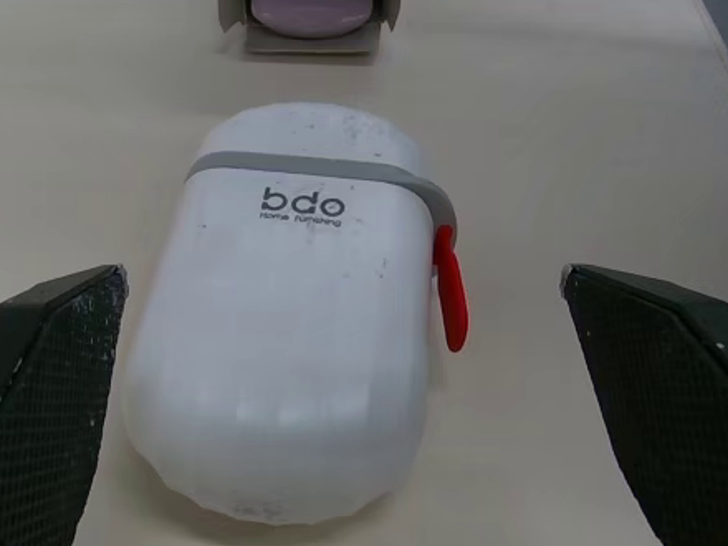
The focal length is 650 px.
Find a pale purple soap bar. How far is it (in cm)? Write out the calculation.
Position in the image: (321, 9)
Edge pixels: (252, 11), (373, 5)
Span in the image = sqrt((373 - 252)**2 + (11 - 5)**2) = 121 px
Actual span ~ 4.7 cm
Depth = focal length * actual span / span in the image = 650 * 4.7 / 121 = 25.2 cm
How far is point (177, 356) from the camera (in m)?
0.124
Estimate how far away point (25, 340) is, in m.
0.070
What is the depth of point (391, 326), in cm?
12.9
